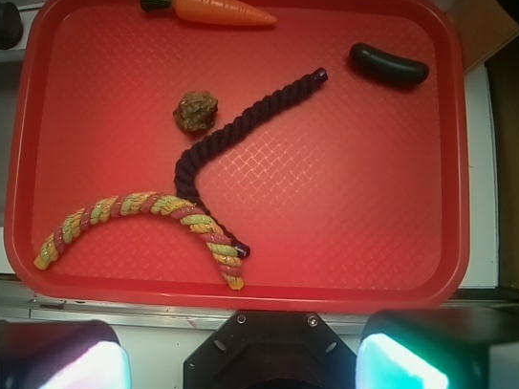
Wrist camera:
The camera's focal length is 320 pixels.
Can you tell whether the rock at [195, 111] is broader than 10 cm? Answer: nope
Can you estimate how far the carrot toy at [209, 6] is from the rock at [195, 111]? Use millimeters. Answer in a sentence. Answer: In the real scene, the rock at [195, 111] and the carrot toy at [209, 6] are separated by 107 mm, point to point.
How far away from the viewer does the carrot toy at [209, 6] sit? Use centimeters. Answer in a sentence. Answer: The carrot toy at [209, 6] is at a depth of 27.8 cm.
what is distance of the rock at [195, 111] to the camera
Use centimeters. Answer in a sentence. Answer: The range from the camera to the rock at [195, 111] is 26.2 cm.
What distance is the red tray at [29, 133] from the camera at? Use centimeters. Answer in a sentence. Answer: The depth of the red tray at [29, 133] is 29.0 cm.
